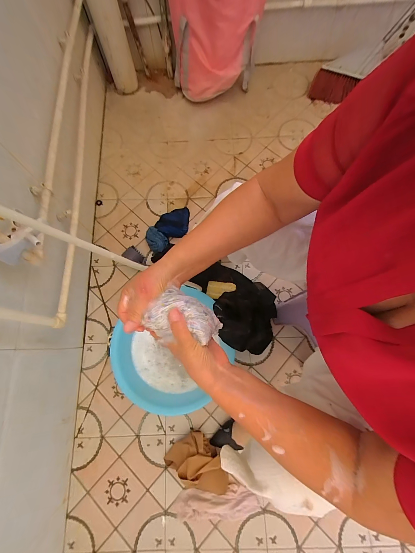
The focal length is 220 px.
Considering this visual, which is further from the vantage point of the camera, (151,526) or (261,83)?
(261,83)

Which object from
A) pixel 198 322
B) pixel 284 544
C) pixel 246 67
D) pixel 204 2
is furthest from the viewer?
pixel 246 67

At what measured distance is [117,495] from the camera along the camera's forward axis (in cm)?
63.6

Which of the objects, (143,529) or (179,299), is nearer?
(179,299)

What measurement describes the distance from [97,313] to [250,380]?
26.80 inches

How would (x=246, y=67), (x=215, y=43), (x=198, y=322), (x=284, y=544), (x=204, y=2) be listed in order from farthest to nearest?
(x=246, y=67) > (x=215, y=43) > (x=204, y=2) > (x=284, y=544) > (x=198, y=322)

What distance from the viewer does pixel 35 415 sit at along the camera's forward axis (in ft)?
1.802

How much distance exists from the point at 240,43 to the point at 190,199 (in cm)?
61.2

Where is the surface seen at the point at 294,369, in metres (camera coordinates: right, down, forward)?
(0.296, 0.322, 0.760)

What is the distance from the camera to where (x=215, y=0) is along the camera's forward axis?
2.405 feet

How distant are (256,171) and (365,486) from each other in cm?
103.5

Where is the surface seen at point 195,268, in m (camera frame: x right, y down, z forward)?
(-0.021, -0.011, 0.366)

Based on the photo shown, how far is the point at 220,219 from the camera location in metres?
0.356

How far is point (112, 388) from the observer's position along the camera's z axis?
742 millimetres

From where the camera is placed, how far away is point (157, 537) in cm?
60.9

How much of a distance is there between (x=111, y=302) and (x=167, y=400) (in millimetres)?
403

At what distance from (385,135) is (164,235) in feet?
2.514

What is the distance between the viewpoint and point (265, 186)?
34.1 centimetres

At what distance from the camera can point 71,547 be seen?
1.944 feet

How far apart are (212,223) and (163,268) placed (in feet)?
0.342

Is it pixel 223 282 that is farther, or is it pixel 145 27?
pixel 145 27

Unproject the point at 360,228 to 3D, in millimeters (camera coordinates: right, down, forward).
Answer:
(151, -47, 230)

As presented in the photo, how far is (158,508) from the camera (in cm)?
62.8
